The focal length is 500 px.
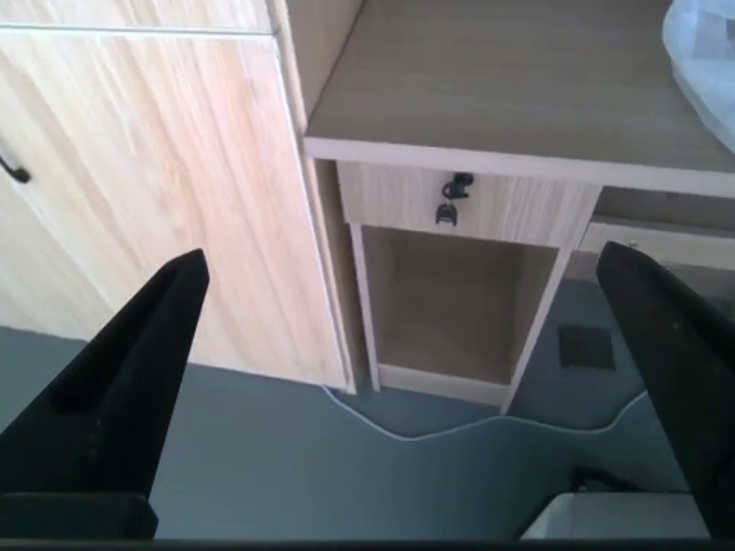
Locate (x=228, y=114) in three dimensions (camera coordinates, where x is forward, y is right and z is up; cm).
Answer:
(53.1, -14.5, 17.0)

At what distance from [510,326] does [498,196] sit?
1.703 feet

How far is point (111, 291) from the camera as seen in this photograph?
0.874 metres

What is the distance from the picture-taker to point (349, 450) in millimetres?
1019

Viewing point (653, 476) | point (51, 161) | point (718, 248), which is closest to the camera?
point (718, 248)

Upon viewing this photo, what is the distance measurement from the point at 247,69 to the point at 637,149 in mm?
390

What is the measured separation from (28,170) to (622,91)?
0.745 m

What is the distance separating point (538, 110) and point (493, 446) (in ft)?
2.308

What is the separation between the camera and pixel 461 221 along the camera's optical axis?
0.607 meters

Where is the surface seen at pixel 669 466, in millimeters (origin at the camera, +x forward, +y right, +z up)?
(980, 586, -370)

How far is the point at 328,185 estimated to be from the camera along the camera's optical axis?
634 millimetres

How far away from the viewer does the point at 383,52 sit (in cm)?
63.5

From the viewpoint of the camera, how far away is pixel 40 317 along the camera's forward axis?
103.9 centimetres

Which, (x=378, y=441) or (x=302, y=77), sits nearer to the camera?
(x=302, y=77)

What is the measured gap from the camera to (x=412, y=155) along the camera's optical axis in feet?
1.734

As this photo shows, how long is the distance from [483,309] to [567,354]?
0.221 meters

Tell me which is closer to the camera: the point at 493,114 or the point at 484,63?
the point at 493,114

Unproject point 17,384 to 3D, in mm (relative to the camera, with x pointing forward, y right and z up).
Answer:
(1145, -813, -255)

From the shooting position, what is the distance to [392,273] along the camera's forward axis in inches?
39.70

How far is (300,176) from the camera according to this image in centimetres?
58.2

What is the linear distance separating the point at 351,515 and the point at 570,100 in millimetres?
792

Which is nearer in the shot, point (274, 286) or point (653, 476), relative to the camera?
point (274, 286)

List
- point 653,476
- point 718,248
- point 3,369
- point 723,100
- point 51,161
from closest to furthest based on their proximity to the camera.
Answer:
1. point 723,100
2. point 718,248
3. point 51,161
4. point 653,476
5. point 3,369
